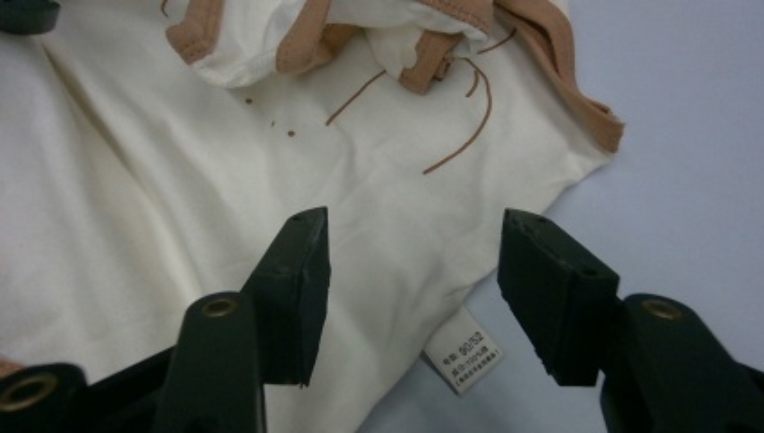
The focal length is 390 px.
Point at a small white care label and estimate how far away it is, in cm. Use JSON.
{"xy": [467, 358], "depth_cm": 12.6}
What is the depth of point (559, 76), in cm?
15.7
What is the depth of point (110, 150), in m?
0.15
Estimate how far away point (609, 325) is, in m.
0.07
